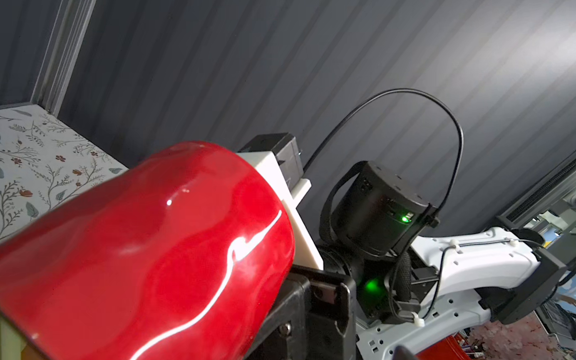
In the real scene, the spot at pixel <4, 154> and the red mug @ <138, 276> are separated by 59.1 cm, point to point.
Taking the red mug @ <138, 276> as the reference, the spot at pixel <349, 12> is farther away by 49.2 cm.
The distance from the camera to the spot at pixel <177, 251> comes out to 7.7 cm.
